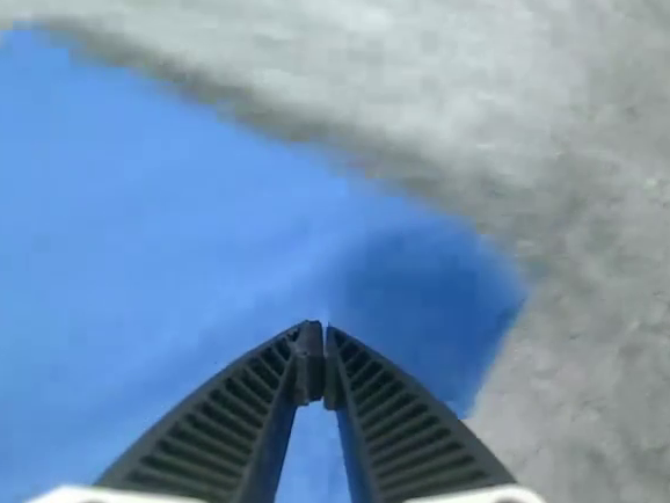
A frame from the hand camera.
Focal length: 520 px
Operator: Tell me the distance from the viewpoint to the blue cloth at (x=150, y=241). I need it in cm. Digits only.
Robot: 16.7
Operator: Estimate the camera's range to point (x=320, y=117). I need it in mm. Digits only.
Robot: 162
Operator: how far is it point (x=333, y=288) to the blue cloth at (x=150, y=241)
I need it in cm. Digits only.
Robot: 5.9
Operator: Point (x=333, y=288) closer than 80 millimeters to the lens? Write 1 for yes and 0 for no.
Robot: 0
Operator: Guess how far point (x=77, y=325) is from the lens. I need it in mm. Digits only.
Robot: 170
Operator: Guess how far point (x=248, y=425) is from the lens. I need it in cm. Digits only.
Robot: 9.6
